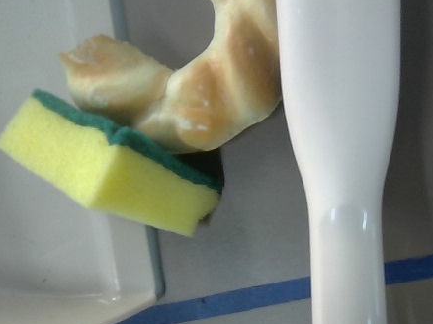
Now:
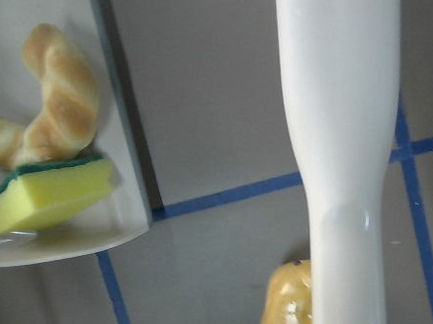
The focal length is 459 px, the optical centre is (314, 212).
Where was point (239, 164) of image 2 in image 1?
[238, 256]
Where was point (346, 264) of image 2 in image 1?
moved
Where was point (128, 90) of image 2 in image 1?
hidden
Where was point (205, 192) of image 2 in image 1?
[182, 295]
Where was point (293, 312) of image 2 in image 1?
out of view
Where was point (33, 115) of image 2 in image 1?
out of view
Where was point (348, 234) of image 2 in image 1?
moved
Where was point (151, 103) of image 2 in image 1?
hidden
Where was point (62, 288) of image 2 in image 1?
out of view
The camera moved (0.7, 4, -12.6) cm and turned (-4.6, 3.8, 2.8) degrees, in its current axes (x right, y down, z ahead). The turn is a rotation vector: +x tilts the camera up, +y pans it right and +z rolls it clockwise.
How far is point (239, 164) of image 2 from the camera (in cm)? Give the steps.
Same point in image 1: (238, 256)
Lens distortion: small
Corrected for the turn = (238, 256) rotated by (4.6, -3.8, -2.8) degrees = (208, 224)
Disparity in y = 224 - 164 = 60 px
Pixels from centre = 224 - 212 = 12 px
Depth = (focal length × move down - pixels from centre × move ahead) / disparity = (459 × 4 - 12 × (-12.6)) / 60 = (1836 - (-151.2)) / 60 = 1987.2 / 60 = 33.1 cm
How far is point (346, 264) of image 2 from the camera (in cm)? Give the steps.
Same point in image 1: it moved, so can't triangulate
Depth ≈ 14.3 cm
